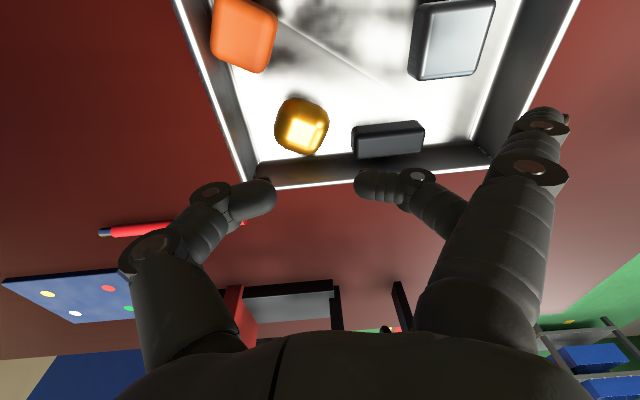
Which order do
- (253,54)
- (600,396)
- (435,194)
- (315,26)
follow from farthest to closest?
1. (600,396)
2. (315,26)
3. (253,54)
4. (435,194)

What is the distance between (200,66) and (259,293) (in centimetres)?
37.8

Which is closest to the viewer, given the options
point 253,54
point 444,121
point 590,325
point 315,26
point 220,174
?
point 253,54

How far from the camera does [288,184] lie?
0.767 ft

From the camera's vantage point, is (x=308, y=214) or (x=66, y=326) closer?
(x=308, y=214)

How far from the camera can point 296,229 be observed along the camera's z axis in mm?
348

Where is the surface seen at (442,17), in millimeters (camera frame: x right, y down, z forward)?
(86, -128, 162)

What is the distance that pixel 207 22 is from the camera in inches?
6.80

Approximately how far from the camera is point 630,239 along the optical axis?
1.314ft

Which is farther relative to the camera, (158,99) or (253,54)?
(158,99)

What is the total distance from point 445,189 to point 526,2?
199 mm

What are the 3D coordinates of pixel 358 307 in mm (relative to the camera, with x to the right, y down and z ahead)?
(86, 241, 521)

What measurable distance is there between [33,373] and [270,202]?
237.4 cm

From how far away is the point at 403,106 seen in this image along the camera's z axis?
23.1cm

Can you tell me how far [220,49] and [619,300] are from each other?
4.33 metres

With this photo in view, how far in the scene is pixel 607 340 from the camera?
336.6 cm

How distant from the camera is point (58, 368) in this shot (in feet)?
3.08

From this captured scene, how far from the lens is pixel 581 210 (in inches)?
13.70

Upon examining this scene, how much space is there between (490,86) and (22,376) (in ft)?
8.38

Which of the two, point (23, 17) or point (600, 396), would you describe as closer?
point (23, 17)

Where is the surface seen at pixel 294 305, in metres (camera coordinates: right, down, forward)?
(-0.049, 0.204, 0.449)

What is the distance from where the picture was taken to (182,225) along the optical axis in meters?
0.09

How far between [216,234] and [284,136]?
131 millimetres
